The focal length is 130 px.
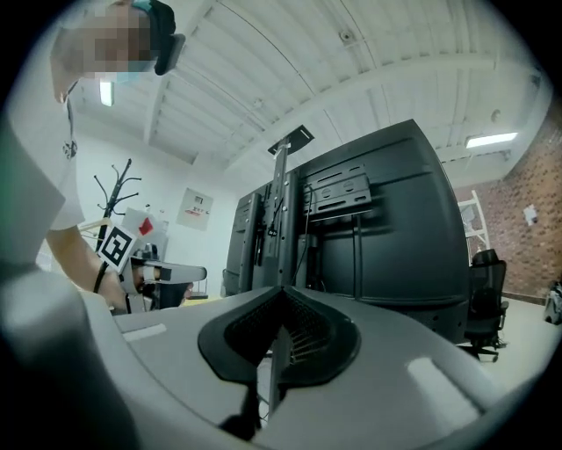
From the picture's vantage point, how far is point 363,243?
12.97 inches

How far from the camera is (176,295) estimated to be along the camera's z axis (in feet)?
0.588

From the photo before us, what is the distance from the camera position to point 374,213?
0.329m

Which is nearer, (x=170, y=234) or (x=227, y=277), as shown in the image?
(x=227, y=277)

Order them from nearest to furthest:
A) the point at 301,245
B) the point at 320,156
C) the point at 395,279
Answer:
the point at 395,279 < the point at 301,245 < the point at 320,156

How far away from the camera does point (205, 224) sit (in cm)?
193.1

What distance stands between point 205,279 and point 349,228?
2148mm

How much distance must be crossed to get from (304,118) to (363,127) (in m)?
0.820

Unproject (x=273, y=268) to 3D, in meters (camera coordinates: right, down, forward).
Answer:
(-0.035, 0.182, 0.507)

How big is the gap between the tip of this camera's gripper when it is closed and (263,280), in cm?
46.1

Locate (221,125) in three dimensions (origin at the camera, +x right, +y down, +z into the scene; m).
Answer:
(-0.857, -1.374, 1.526)

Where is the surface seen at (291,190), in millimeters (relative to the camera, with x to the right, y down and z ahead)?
(30, -100, 404)

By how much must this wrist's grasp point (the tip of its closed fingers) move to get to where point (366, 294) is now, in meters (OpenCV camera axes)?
(0.224, 0.134, 0.176)

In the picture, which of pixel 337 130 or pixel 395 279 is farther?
pixel 337 130

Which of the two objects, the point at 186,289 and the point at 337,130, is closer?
the point at 186,289

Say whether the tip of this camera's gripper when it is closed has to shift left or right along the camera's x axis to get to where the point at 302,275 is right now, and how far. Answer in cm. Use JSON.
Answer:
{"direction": "right", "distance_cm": 7.0}

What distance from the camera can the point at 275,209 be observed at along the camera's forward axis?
1.639 feet

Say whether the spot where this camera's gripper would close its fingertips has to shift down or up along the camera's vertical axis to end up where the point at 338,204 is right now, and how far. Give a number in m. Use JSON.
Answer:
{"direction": "up", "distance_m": 0.100}

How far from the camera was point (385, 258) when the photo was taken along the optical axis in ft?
0.916

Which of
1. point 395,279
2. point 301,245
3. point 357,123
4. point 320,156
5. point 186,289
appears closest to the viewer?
point 186,289

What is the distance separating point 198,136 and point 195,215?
126.4 cm

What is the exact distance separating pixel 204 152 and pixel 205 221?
4.088 ft

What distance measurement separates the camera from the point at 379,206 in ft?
1.060

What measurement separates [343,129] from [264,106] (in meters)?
1.066

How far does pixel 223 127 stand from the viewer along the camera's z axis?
1.557 metres

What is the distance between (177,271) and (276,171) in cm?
52.1

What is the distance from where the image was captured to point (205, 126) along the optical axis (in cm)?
150.4
